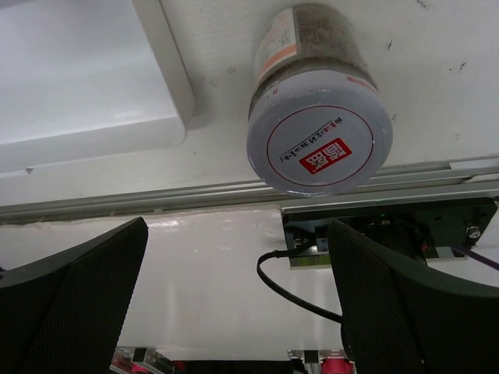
quick check: the short jar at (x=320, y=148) left or right of the tool tip Answer: Right
how far is the short jar in front of gripper along the direction its pointing Answer: 1.4cm
